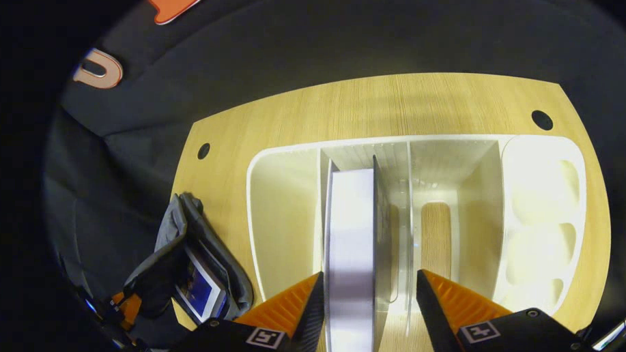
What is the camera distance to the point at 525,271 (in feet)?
0.342

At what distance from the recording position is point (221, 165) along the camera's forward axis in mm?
551

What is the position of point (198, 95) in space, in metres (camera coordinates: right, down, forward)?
(-0.331, -0.249, 0.509)

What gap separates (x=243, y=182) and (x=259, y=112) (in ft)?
0.720

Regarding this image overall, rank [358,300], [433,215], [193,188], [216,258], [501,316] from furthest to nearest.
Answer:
[193,188]
[216,258]
[433,215]
[358,300]
[501,316]

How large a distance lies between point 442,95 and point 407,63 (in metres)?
0.106

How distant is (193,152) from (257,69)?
1.282ft

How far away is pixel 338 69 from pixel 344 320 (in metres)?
0.483

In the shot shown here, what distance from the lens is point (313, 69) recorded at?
0.430 meters

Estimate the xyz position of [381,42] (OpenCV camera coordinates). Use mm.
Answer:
(105, -278, 313)

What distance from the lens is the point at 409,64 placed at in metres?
0.366

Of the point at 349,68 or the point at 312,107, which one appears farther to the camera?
the point at 312,107

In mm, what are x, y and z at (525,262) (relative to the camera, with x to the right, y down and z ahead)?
(180, 86, 106)

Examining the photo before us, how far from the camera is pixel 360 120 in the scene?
1.346 ft

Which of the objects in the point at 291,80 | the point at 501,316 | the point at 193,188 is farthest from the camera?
the point at 193,188

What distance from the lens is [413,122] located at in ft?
1.185

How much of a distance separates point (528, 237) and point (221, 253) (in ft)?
1.708

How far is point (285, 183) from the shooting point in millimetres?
281

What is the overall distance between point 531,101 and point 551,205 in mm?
366

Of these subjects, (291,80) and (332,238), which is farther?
(291,80)

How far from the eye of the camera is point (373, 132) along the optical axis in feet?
1.273

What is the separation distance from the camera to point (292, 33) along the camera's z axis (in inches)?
12.18

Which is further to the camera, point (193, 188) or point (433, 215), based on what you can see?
point (193, 188)
